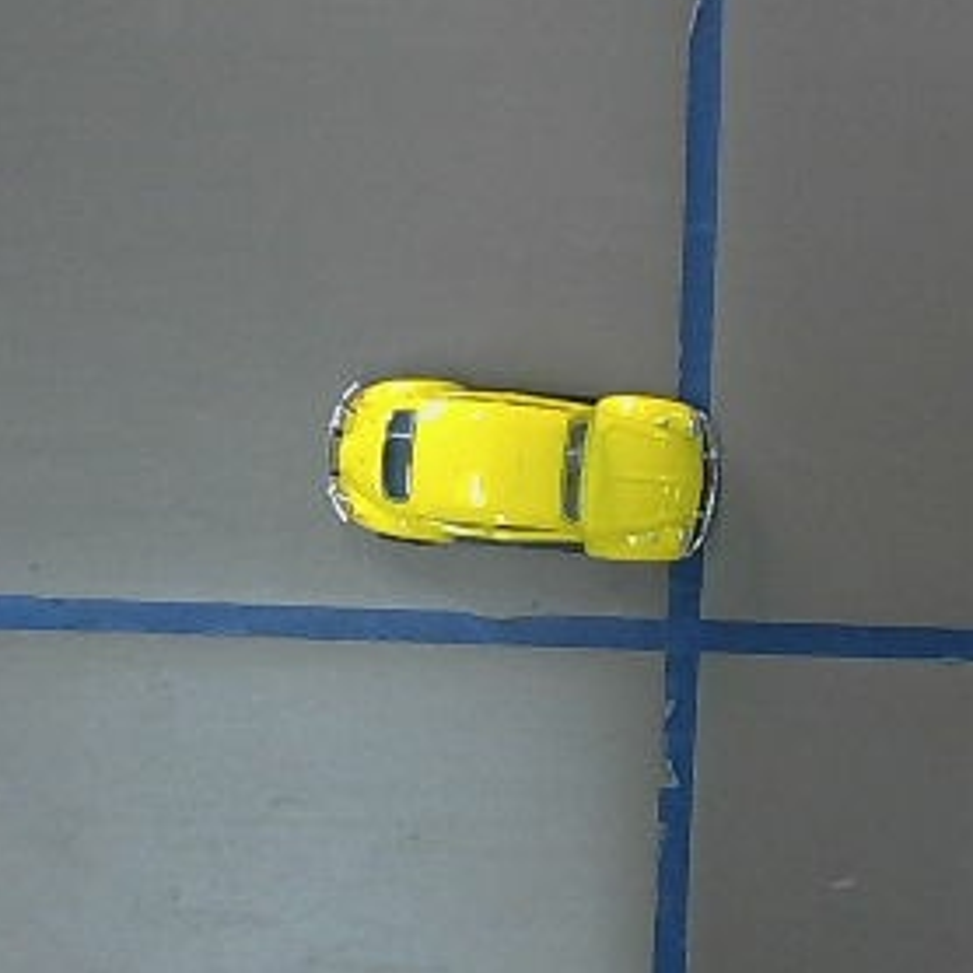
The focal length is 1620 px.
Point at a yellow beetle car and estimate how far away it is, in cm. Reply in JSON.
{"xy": [435, 460], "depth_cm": 44.8}
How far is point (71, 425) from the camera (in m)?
0.489
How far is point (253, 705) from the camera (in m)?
0.493
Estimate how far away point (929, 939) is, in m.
0.493
